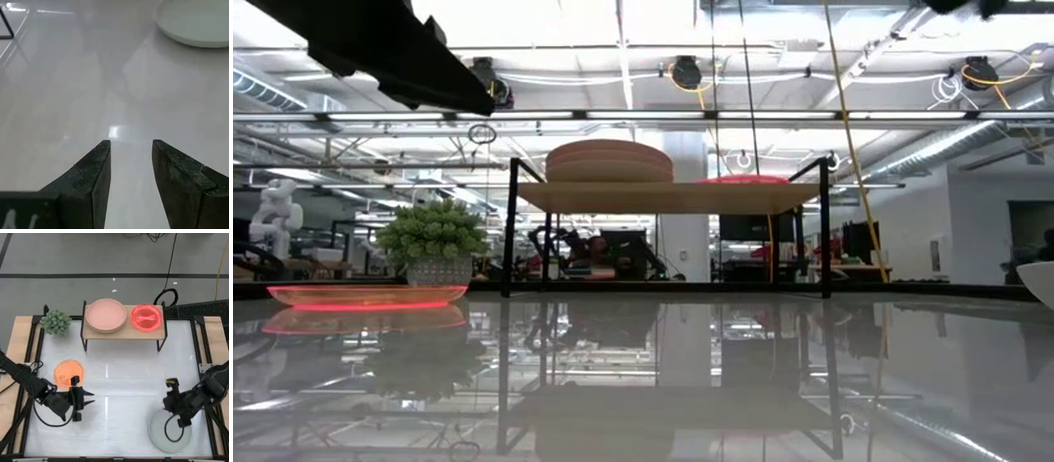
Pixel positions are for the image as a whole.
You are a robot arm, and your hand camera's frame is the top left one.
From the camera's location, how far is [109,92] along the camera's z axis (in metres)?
0.323

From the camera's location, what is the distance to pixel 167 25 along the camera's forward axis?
420mm

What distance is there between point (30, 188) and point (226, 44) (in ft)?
1.184

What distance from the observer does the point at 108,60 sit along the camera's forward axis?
0.373 m

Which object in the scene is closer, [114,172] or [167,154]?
[167,154]

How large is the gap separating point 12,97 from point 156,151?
306 millimetres

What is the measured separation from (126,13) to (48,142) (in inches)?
13.88

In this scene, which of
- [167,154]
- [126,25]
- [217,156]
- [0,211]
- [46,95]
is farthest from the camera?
[126,25]

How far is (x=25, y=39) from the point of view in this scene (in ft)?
1.453

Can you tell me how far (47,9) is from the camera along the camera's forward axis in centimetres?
52.5

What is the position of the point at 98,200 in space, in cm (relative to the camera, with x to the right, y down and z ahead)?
(-0.6, 3.0, 7.0)

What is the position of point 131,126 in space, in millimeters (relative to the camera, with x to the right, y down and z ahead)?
(23, 17, 280)

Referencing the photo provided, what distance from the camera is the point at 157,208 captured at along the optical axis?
214 mm

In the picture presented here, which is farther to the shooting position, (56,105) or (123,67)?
(123,67)

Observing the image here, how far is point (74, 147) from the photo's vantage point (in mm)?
268

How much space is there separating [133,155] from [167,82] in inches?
5.42

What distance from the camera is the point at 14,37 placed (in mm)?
453
